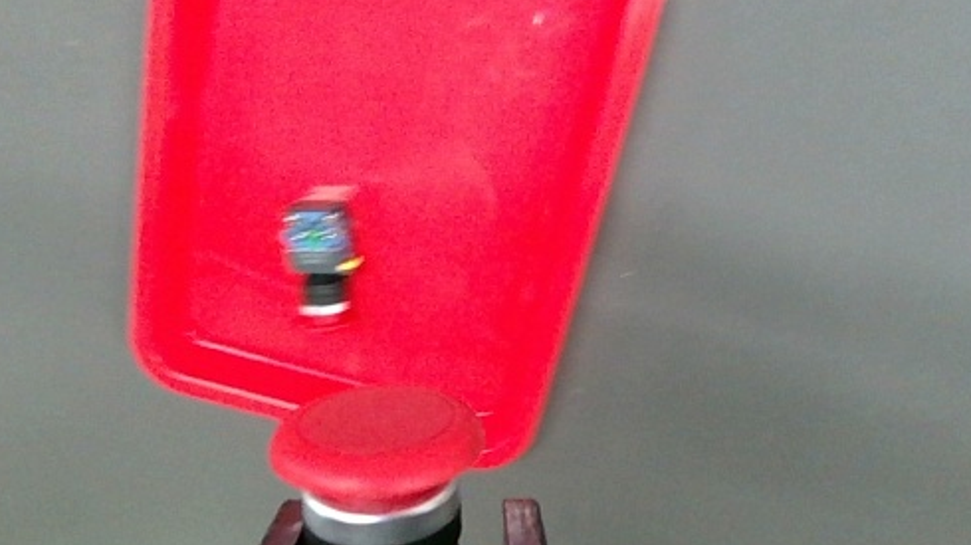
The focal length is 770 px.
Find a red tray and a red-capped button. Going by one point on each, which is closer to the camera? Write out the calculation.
Red tray: pixel (417, 38), depth ≈ 43.0 cm
Red-capped button: pixel (371, 450), depth ≈ 13.5 cm
Comparison: 13.5 < 43.0
Answer: red-capped button
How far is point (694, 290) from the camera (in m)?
0.463
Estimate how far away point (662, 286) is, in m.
0.464
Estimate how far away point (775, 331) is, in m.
0.466
